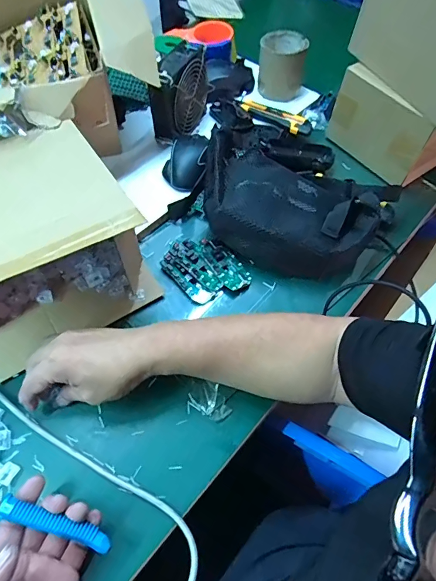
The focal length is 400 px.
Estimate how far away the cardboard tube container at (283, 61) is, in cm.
73.7
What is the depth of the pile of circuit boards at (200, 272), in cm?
55.2
